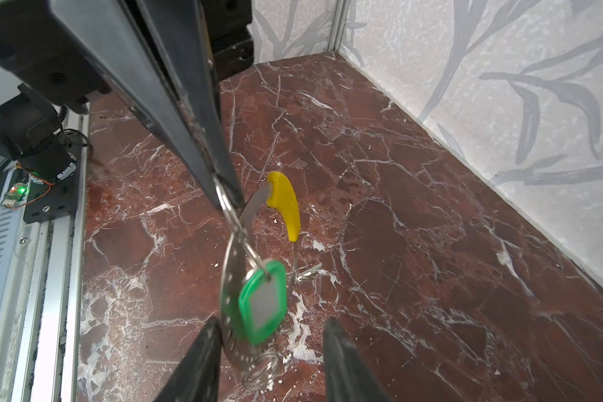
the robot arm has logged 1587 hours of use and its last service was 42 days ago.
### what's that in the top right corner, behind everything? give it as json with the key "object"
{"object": "pale wall covering with a grey leaf pattern"}

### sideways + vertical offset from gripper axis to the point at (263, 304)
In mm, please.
1 left, 6 up

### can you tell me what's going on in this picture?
a dark robot gripper is over a reddish-brown marbled surface, with a blurry bunch of metal, green and yellow items hanging in front of it.

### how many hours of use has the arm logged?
1587 hours

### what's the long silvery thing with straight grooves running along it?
it's a metal rail or extruded bar.

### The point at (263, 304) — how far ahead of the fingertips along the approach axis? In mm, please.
5

